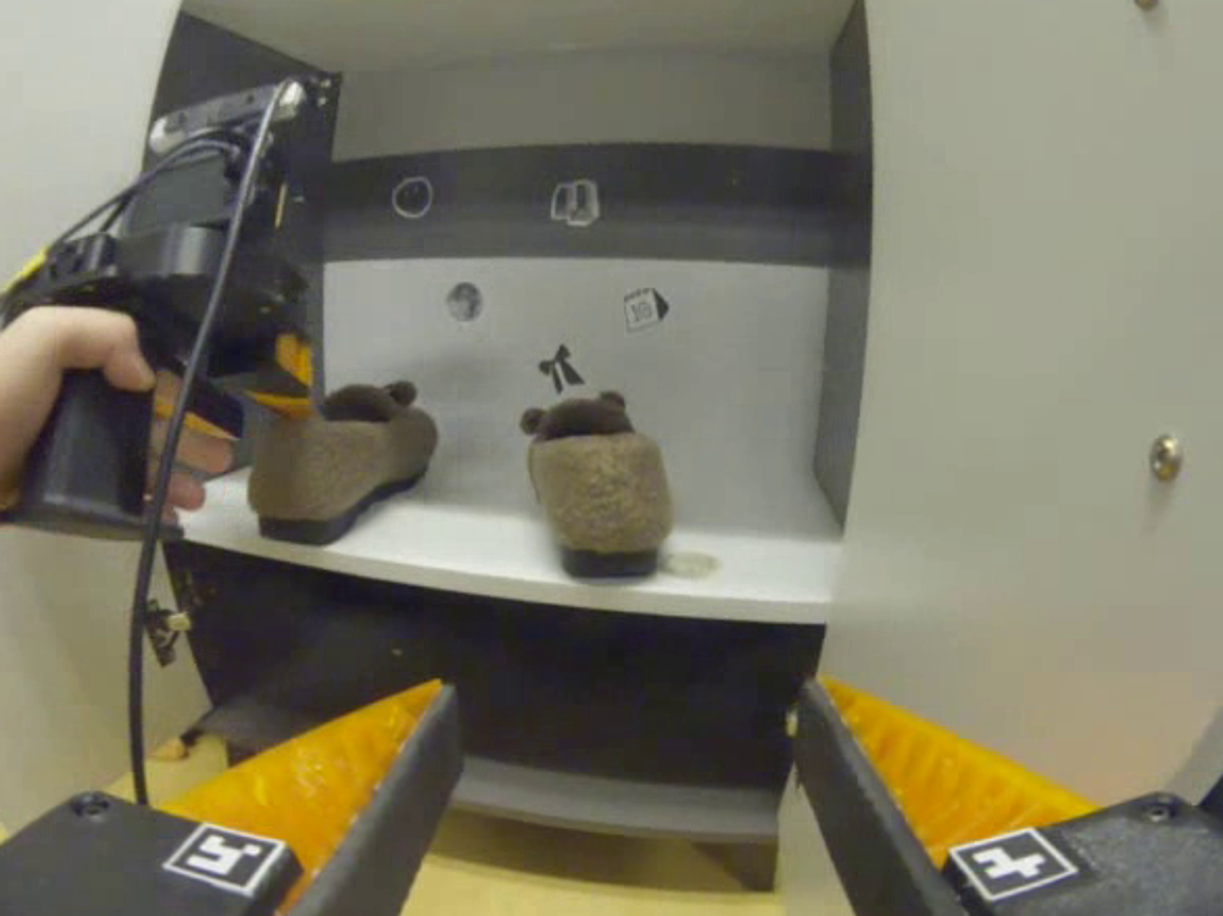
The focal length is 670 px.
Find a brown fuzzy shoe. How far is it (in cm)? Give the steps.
Pixel: (600, 480)
Opposite edges: (543, 503), (665, 473)
Size in pixels = √((665 - 543)² + (503 - 473)²) = 126 px
Real size ≈ 6.7 cm
Depth = focal length × real size / size in pixels = 670 × 6.7 / 126 = 35.6 cm
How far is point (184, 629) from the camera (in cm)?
40.5
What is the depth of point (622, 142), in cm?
55.7
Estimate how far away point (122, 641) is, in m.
0.343
